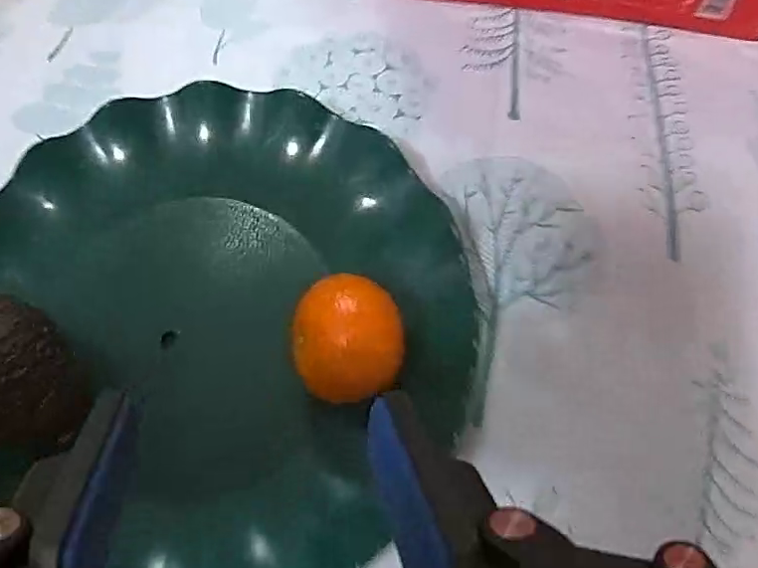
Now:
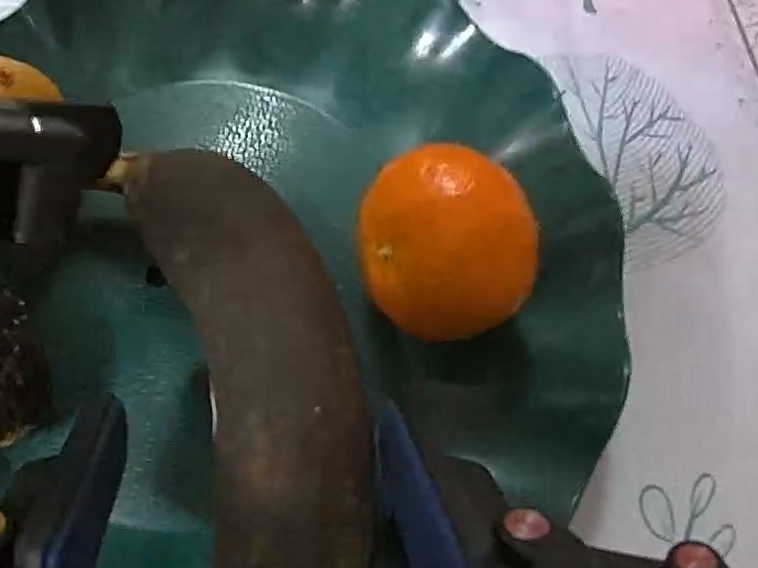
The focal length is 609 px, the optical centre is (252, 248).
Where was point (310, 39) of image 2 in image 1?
[288, 167]
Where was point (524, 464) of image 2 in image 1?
hidden
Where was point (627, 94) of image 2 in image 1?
[529, 191]
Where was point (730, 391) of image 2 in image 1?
[579, 428]
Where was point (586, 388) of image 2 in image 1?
[434, 418]
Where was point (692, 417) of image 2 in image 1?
[542, 445]
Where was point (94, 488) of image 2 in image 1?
on the gripper
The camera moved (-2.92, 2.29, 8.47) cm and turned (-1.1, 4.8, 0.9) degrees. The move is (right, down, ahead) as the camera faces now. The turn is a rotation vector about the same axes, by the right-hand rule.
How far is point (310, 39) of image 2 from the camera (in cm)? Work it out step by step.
Match in image 1: (288, 167)
Lens distortion: too large to triangulate
Depth ≈ 19.0 cm
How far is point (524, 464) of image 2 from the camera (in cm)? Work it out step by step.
Match in image 1: hidden, so can't triangulate
Depth ≈ 12.3 cm
